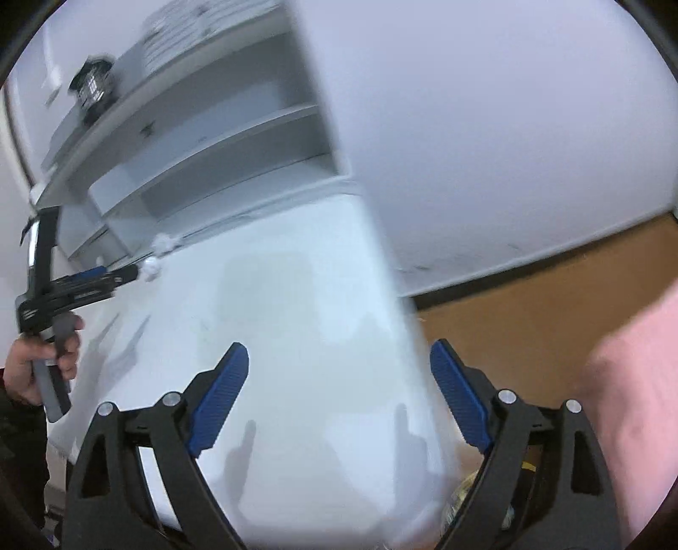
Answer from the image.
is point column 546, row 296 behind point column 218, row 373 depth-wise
Yes.

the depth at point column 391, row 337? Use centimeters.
17.8 cm.

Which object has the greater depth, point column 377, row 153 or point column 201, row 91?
Point column 377, row 153.

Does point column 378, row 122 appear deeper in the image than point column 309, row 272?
Yes.

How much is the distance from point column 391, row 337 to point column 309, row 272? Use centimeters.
10.8 cm.

